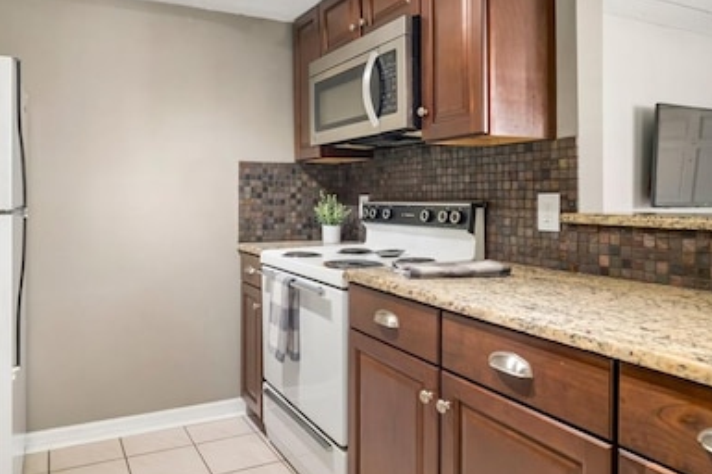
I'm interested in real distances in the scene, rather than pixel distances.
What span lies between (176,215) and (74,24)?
1.07 metres

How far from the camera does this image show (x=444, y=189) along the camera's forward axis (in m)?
2.36

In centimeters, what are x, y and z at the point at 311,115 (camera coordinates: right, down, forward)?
(-25, -65, 265)

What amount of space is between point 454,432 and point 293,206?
188 centimetres

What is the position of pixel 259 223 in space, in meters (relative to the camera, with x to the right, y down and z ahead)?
(-0.57, -0.09, 2.88)

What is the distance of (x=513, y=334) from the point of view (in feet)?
3.86

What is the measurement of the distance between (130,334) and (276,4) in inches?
74.3

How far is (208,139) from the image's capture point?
267cm

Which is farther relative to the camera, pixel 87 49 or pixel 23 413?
pixel 87 49

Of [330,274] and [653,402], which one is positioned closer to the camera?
[653,402]

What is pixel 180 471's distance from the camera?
2204 mm

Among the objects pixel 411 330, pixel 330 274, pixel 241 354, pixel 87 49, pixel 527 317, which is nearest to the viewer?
pixel 527 317

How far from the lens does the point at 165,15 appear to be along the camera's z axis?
2507mm

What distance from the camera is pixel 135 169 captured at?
2478 millimetres

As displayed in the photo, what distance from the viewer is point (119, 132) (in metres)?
2.42

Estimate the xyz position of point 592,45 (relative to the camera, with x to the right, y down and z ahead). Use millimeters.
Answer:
(795, -663, 1824)

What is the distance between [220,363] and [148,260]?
704 mm

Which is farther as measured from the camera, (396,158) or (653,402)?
(396,158)

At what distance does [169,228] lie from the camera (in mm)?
2586

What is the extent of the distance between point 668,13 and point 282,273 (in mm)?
2935

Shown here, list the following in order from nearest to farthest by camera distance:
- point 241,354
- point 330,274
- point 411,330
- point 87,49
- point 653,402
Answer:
point 653,402 < point 411,330 < point 330,274 < point 87,49 < point 241,354

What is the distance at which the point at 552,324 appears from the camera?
108cm

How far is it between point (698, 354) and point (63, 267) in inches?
95.7
